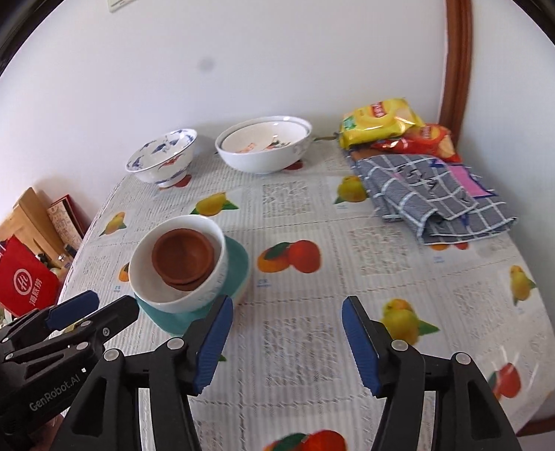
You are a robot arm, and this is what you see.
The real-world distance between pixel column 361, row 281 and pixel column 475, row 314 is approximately 7 in.
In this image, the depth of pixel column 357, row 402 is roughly 6 in.
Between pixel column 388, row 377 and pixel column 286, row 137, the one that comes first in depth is pixel column 388, row 377.
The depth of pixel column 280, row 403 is 7 in.
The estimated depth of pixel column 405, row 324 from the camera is 8 in.
